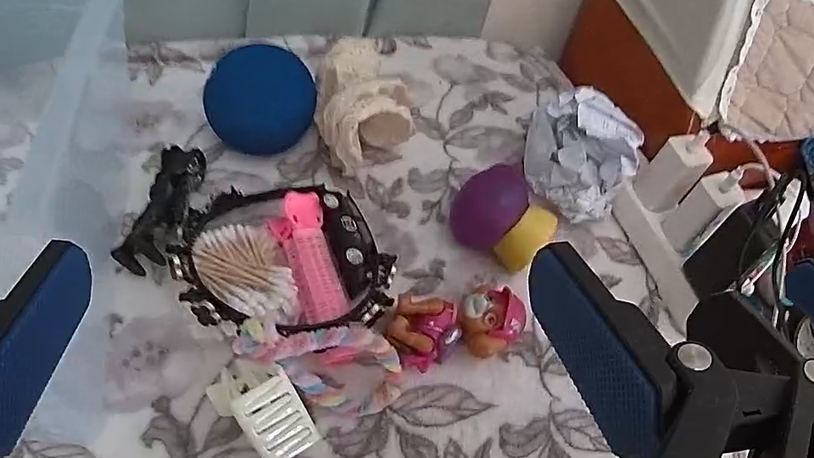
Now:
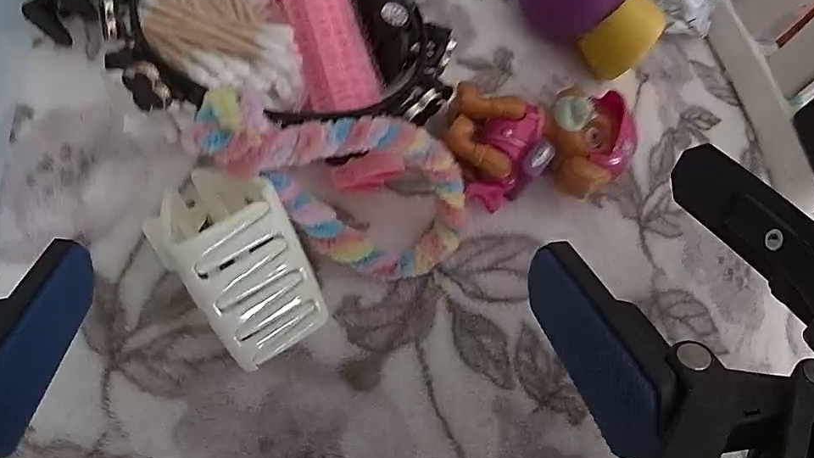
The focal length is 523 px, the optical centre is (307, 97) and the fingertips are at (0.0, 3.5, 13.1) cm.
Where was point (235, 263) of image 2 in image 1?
[262, 409]
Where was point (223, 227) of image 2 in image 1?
[256, 390]
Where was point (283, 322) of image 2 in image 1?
[292, 440]
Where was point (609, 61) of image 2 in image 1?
[514, 259]
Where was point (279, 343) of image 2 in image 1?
[291, 452]
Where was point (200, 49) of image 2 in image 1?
[234, 285]
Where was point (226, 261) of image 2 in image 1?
[257, 408]
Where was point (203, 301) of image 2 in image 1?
[248, 430]
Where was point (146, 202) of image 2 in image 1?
[204, 375]
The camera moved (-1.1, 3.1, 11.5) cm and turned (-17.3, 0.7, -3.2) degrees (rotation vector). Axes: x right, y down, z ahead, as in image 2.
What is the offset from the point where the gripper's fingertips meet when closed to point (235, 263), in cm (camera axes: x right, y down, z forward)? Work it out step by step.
Match in image 1: (262, 409)
Lens distortion: too large to triangulate
Estimated depth: about 12.2 cm
Right of the camera: about -1.7 cm
Down from the camera: about 4.1 cm
From the fingertips = (right, down, depth) - fingertips = (-1.7, 4.1, 12.2) - (0.0, 3.5, 13.1) = (-1.7, 0.6, -0.9) cm
Between the fingers? yes
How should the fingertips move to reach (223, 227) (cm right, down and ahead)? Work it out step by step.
Match in image 1: (256, 390)
Lens distortion: too large to triangulate
Estimated depth: about 11.8 cm
Right of the camera = (x - centre x) * depth / focal length = (223 - 307) * 11.8 / 523 = -1.9 cm
Down from the camera = (y - centre y) * depth / focal length = (227 - 97) * 11.8 / 523 = 2.9 cm
From the fingertips = (right, down, depth) - fingertips = (-1.9, 2.9, 11.8) - (0.0, 3.5, 13.1) = (-1.9, -0.6, -1.3) cm
Between the fingers? yes
